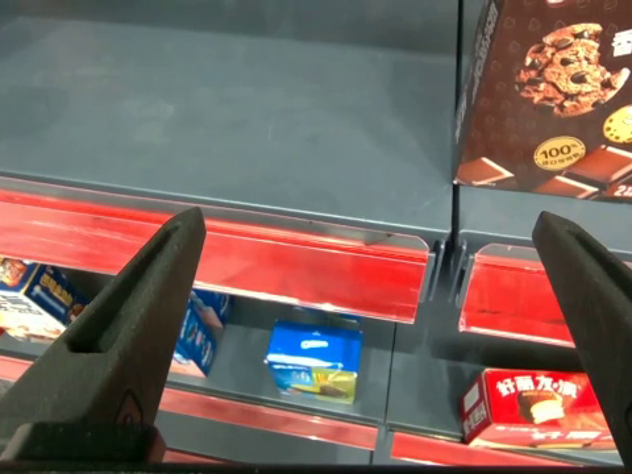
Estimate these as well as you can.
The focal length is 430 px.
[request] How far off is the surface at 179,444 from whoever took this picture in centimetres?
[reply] 62.0 cm or so.
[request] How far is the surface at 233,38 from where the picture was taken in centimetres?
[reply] Depth: 28.6 cm.
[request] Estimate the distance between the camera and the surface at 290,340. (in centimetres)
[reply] Looks like 46.3 cm.
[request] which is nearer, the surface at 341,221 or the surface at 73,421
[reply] It looks like the surface at 73,421 is nearer.
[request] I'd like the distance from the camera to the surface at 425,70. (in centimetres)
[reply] Approximately 25.7 cm.
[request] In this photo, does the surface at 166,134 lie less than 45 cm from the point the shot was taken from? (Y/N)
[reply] Y.
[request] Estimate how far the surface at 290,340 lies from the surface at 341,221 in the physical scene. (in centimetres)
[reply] Somewhere around 29.1 cm.
